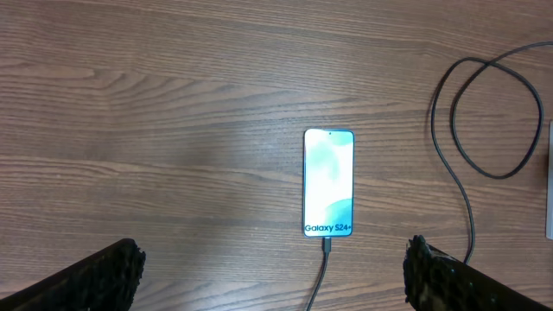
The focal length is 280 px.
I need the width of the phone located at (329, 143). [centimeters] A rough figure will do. 7
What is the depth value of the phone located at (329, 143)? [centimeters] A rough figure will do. 42
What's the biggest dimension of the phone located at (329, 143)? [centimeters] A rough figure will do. 16
